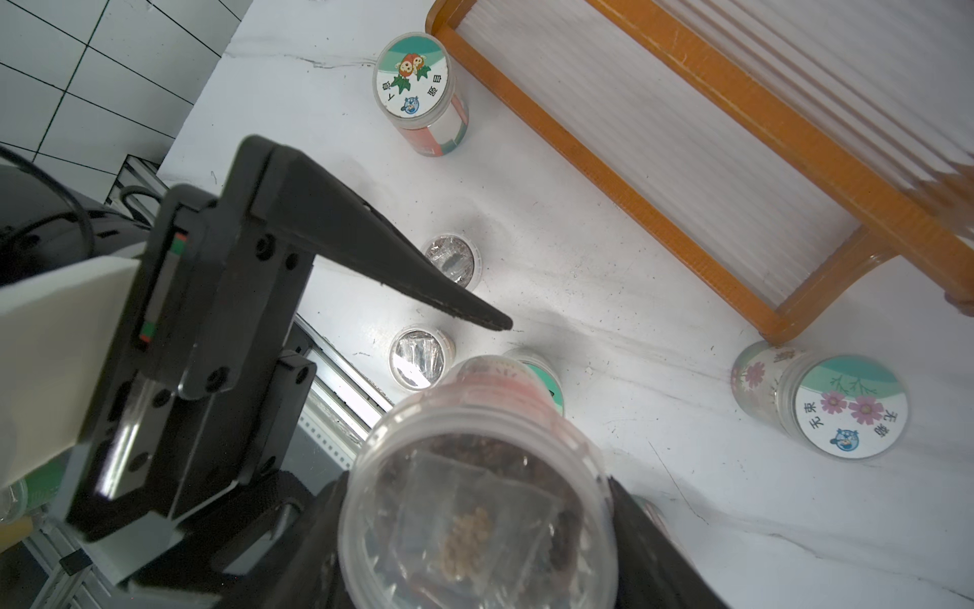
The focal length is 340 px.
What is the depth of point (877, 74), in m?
0.335
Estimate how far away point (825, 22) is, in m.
0.343
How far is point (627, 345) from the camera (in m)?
0.382
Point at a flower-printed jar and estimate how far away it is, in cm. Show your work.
Location: (833, 400)
Opposite edges: (812, 447), (825, 355)
Size in pixels = √((825 − 812)² + (447 − 355)²) = 93 px
Actual size ≈ 7.1 cm
Depth = focal length × actual size ÷ size in pixels = 340 × 7.1 ÷ 93 = 26.0 cm
